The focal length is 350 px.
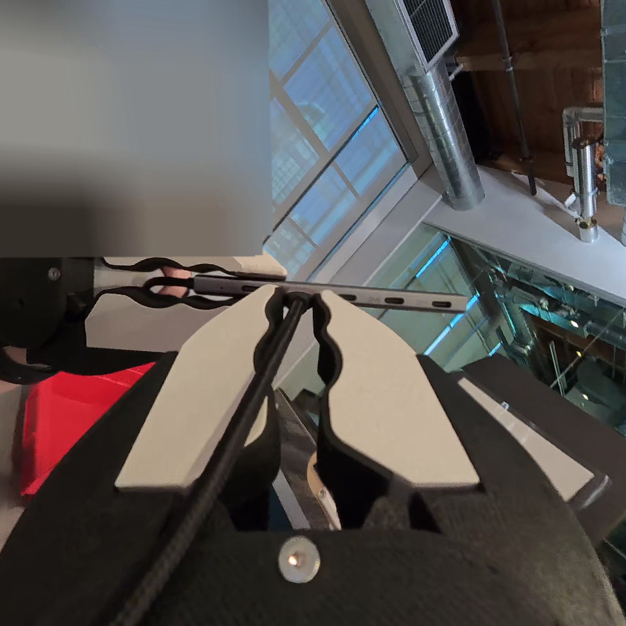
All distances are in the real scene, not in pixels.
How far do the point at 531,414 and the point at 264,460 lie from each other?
632mm

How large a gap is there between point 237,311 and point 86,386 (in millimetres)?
533

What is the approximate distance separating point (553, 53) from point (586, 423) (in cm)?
261.5

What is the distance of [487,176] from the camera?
3559 millimetres

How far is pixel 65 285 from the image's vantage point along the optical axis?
160 mm

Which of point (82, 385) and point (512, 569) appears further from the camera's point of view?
point (82, 385)

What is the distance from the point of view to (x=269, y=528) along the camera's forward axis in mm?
618

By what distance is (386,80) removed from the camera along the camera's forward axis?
3.132m

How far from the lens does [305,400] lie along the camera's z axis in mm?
4378

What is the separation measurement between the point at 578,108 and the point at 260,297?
2.905 meters

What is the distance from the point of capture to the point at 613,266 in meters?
2.591

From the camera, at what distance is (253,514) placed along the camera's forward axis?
601mm

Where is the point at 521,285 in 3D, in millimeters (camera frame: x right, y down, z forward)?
(2411, -318, 4221)

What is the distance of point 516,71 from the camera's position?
9.325ft

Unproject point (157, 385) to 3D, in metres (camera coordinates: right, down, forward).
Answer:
(-0.038, 0.017, 0.084)

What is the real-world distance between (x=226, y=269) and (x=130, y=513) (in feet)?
0.350

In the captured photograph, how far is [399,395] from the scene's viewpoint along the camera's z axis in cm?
8.3

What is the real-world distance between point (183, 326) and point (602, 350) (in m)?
6.392

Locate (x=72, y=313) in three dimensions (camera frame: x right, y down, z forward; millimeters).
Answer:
(-114, 0, 163)
